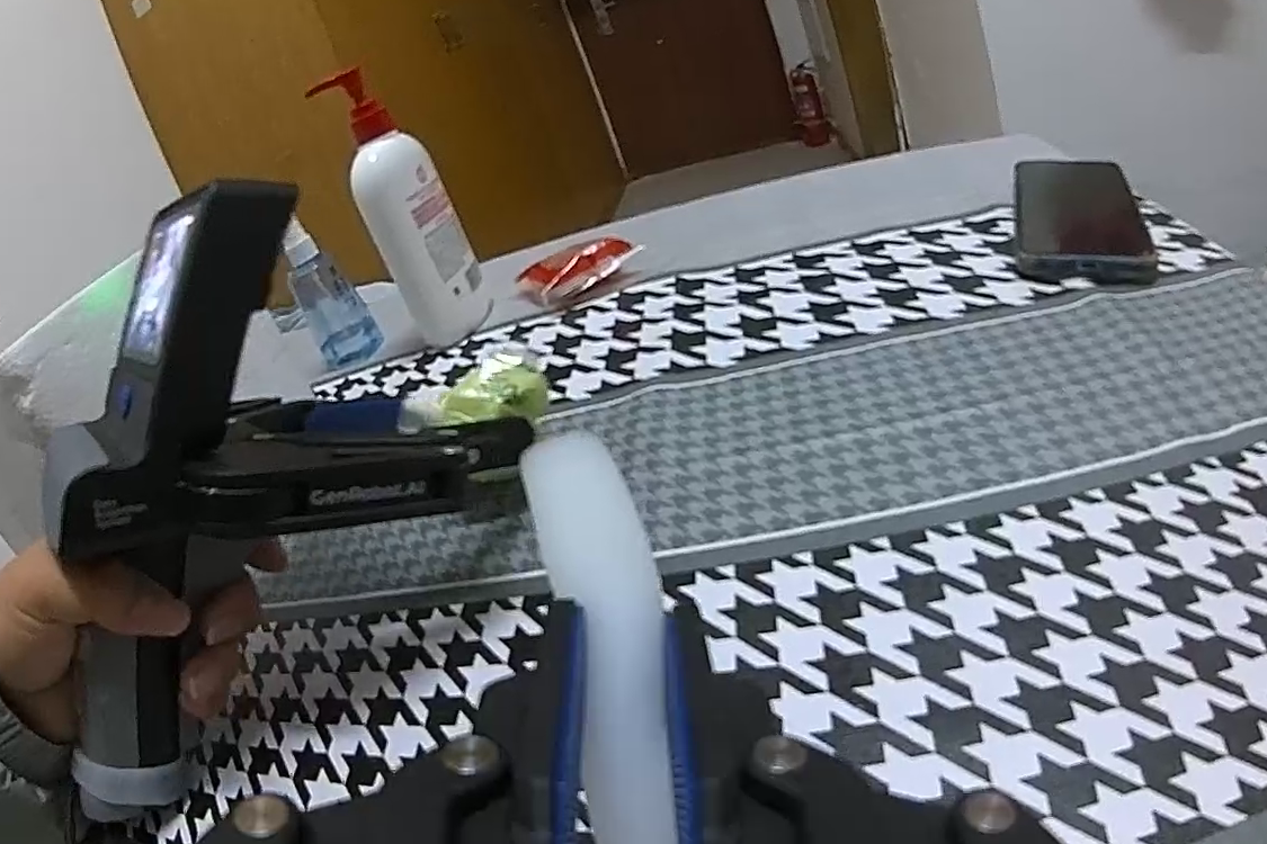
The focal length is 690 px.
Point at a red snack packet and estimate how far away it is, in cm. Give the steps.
Location: (573, 270)
Opposite edges: (528, 295), (625, 240)
Apparent size = √((625 − 528)² + (295 − 240)²) = 112 px
Physical size ≈ 7.4 cm
Distance from the camera = focal length × physical size ÷ apparent size = 690 × 7.4 ÷ 112 = 45.6 cm
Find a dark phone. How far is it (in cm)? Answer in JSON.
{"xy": [1080, 225], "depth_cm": 29.0}
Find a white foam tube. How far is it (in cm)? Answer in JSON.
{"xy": [586, 520], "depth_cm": 13.9}
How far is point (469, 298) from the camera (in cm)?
45.4
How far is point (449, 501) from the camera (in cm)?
20.4
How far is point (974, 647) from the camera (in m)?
0.159
